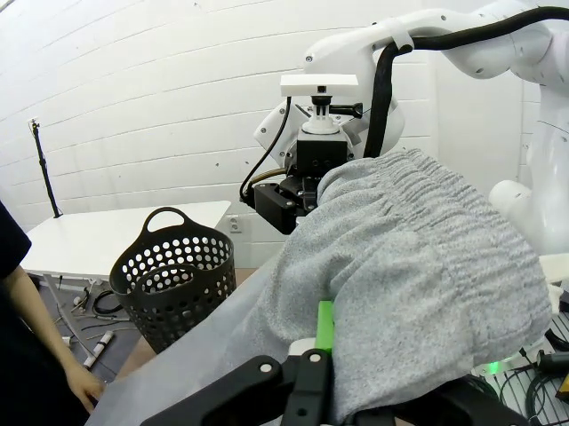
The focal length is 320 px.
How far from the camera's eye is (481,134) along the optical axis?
5.198 feet

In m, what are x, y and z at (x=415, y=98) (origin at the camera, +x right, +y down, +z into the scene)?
(0.750, -0.677, 1.636)

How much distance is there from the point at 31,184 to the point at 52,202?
0.891m

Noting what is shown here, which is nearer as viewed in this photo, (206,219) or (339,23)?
(206,219)

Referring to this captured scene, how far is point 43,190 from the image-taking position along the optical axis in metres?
2.039

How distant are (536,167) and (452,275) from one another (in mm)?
571

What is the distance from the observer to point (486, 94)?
1.484 metres

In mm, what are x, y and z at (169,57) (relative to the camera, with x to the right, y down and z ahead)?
(-666, -935, 1638)

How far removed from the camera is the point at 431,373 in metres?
0.071

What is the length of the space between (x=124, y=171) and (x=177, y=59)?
789mm

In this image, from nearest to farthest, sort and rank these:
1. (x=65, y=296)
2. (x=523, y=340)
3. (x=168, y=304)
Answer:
1. (x=523, y=340)
2. (x=168, y=304)
3. (x=65, y=296)

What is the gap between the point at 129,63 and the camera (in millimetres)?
1655

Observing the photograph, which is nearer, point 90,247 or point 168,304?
point 168,304

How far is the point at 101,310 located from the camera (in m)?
2.100

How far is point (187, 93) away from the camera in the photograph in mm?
1709

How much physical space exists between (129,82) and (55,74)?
0.674 metres

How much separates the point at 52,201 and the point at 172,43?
116.0cm

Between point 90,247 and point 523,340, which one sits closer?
point 523,340

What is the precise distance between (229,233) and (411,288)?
1990 millimetres

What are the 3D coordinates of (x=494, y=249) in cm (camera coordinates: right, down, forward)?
(6.7, 1.0, 8.6)

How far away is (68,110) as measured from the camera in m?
1.779

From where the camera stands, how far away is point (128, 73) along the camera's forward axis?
5.503ft

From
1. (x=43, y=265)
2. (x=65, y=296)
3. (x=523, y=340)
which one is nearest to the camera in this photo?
(x=523, y=340)
